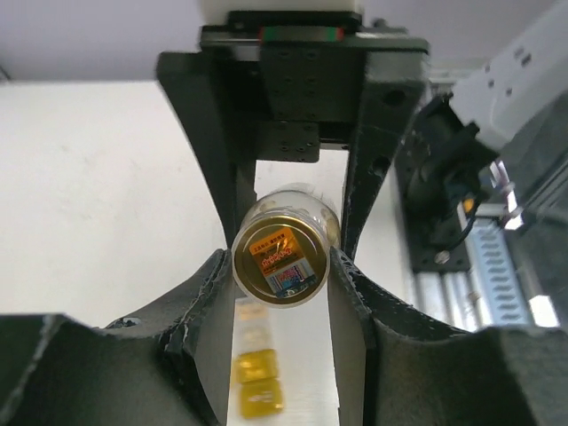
Is the surface at (x=532, y=113) nearer the camera than the orange label at (x=277, y=264), or is it the reverse?
a: the surface at (x=532, y=113)
b: the orange label at (x=277, y=264)
b: the orange label at (x=277, y=264)
Find the real distance, not the image one, between the surface at (x=432, y=131) and the orange label at (x=277, y=264).
a: 0.17 metres
b: 0.28 metres
c: 0.10 metres
d: 0.06 metres
b: 0.28 metres
Please tell me the depth of the surface at (x=25, y=225) as seen from the camera.
a: 0.47 metres
b: 0.90 metres
c: 0.24 metres
d: 0.13 metres
a: 0.47 metres
Roughly how far is the surface at (x=532, y=113) from the surface at (x=361, y=188) in the actual scene?
a: 0.47 metres
b: 0.25 metres
c: 1.66 metres
d: 0.88 metres
b: 0.25 metres
